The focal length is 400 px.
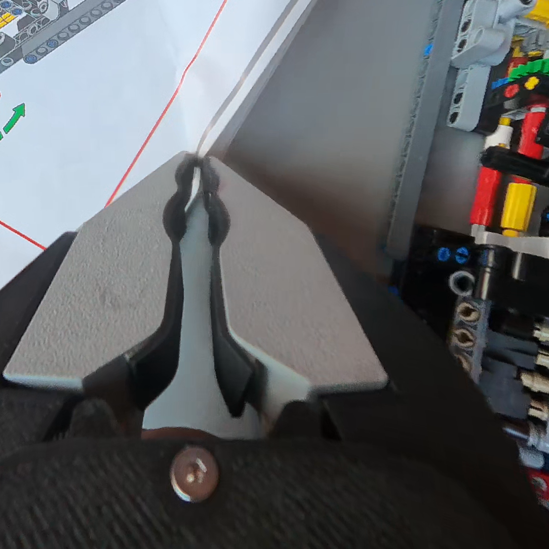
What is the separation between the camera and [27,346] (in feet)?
0.217

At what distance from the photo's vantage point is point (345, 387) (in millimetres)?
72

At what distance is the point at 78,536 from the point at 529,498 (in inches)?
2.22

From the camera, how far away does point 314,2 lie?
14.3cm

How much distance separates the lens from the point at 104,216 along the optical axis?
9.3cm

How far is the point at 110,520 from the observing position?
0.049 meters

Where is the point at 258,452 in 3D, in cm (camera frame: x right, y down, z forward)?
(-0.3, 2.2, 5.8)

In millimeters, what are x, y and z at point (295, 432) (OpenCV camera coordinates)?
(2, 21, 64)

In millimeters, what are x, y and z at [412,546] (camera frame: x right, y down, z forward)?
(14, 29, 55)

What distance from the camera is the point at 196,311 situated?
15.2 centimetres

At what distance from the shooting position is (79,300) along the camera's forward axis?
0.075 meters

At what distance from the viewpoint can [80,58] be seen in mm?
123

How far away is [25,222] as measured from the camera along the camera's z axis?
12.5cm
